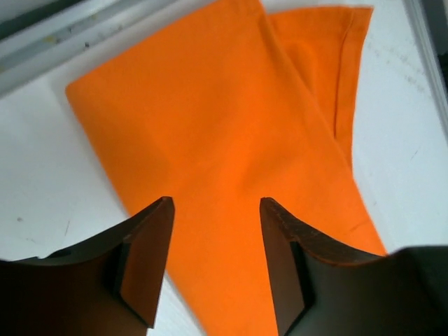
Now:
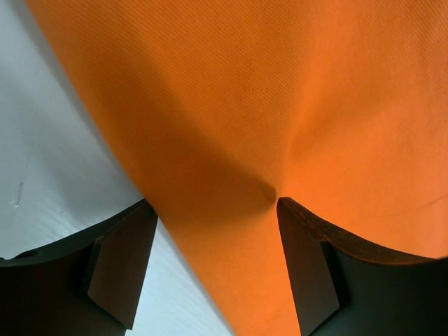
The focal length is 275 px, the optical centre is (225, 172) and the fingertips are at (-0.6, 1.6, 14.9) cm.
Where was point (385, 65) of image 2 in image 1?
[287, 138]
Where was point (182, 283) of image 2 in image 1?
[168, 295]
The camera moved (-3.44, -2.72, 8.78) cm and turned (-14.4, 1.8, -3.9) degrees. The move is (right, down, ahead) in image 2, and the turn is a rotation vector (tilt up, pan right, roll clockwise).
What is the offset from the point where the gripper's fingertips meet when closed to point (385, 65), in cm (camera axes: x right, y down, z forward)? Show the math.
Same point in image 1: (287, 138)
Lens distortion: small
Corrected for the turn = (287, 138) rotated by (14.4, -1.8, 3.9) degrees = (286, 69)
Parallax in x = 286 - 385 = -99 px
Pixels from centre = 286 - 225 = 61 px
Depth = (focal length * move right - pixels from centre * move ahead) / parallax = (275 * (-3.44) - 61 * 8.78) / (-99) = (-946 - 535.58) / (-99) = -1481.58 / (-99) = 15.0 cm
Right of the camera ≈ 8.9 cm
Down from the camera ≈ -5.9 cm
Offset = (right, down, depth) - fingertips = (8.9, -5.9, 15.0) - (-0.6, 1.6, 14.9) = (9.5, -7.5, 0.1) cm
Between the fingers? no
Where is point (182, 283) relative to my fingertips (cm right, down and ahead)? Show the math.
Same point in image 1: (168, 295)
Lens distortion: small
Corrected for the turn = (168, 295) rotated by (14.4, -1.8, 3.9) degrees = (158, 216)
Parallax in y = 216 - 283 = -67 px
Pixels from centre = 216 - 172 = 44 px
Depth = (focal length * move down - pixels from centre * move ahead) / parallax = (275 * (-2.72) - 44 * 8.78) / (-67) = (-748 - 386.32) / (-67) = -1134.32 / (-67) = 16.9 cm
Right of the camera = (x - centre x) * depth / focal length = (182 - 225) * 16.9 / 275 = -2.6 cm
Down from the camera = (y - centre y) * depth / focal length = (283 - 172) * 16.9 / 275 = 6.8 cm
Offset = (right, down, depth) - fingertips = (-2.6, 6.8, 16.9) - (-0.6, 1.6, 14.9) = (-2.0, 5.2, 2.0) cm
Between the fingers? no
